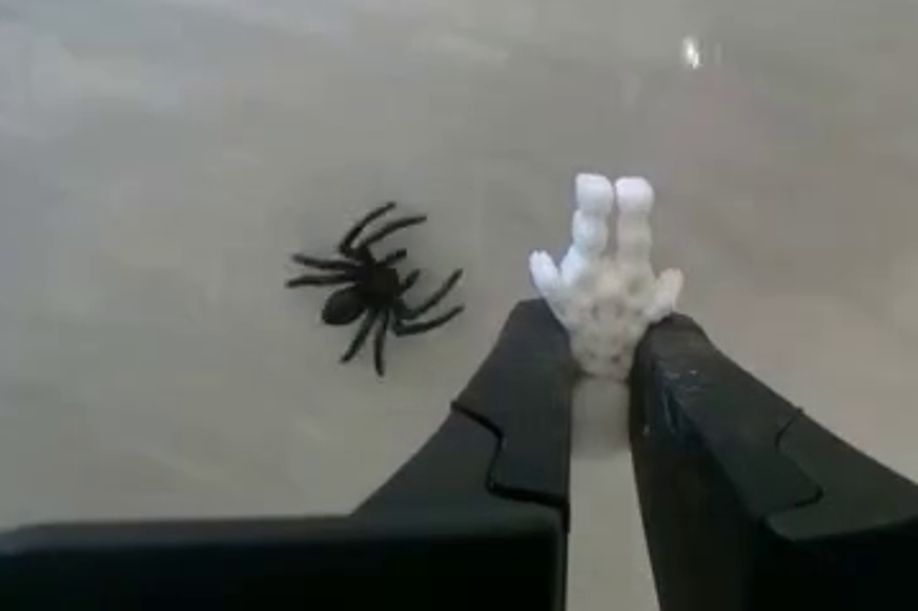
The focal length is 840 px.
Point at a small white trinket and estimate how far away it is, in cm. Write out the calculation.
Position in the image: (602, 277)
Endpoints: (541, 296), (650, 260)
Apparent span = √((650 − 541)² + (296 − 260)²) = 115 px
Physical span ≈ 1.5 cm
Distance = focal length × physical span ÷ apparent span = 840 × 1.5 ÷ 115 = 11.0 cm
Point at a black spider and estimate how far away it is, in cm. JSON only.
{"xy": [372, 292], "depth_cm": 15.1}
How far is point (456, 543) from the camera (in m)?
0.036
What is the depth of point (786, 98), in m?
0.123
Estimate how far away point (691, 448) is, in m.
0.075
